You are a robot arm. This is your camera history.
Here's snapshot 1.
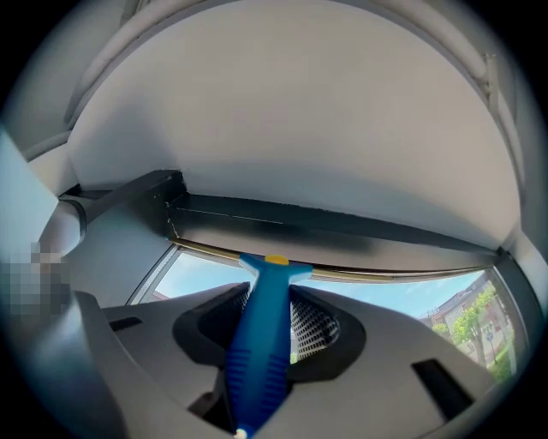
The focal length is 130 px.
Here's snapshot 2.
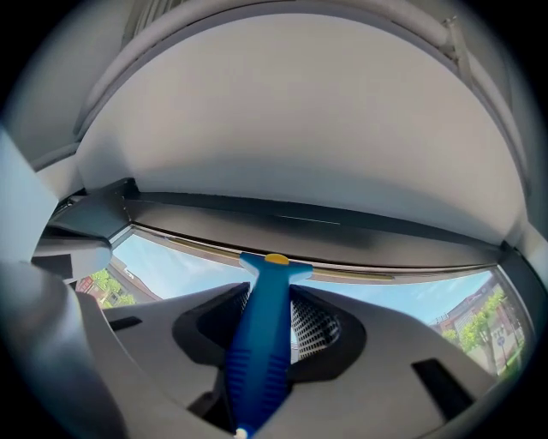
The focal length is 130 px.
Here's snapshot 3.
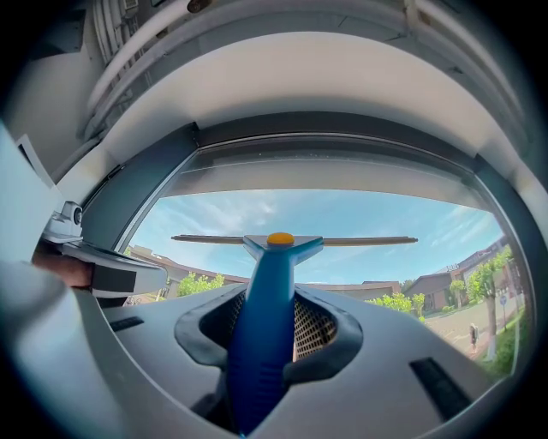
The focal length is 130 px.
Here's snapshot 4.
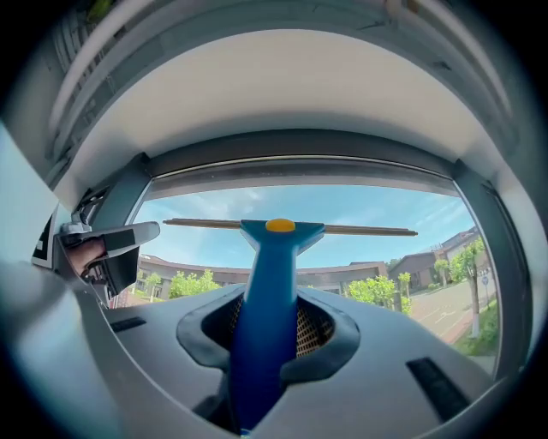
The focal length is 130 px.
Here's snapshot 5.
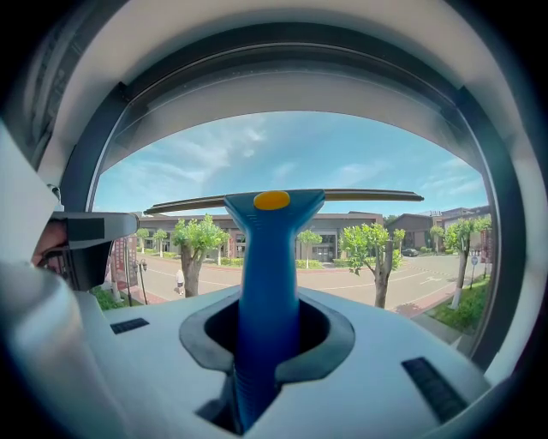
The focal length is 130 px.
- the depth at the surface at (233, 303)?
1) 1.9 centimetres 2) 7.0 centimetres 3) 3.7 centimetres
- 2
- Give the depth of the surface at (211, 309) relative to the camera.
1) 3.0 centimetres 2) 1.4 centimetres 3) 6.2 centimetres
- 3
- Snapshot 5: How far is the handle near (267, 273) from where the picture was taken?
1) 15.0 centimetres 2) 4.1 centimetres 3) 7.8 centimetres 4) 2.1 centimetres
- 3
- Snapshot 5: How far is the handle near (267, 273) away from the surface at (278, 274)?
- 0.7 centimetres
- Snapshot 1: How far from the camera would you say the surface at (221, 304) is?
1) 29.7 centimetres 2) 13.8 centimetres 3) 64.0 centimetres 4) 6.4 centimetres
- 4
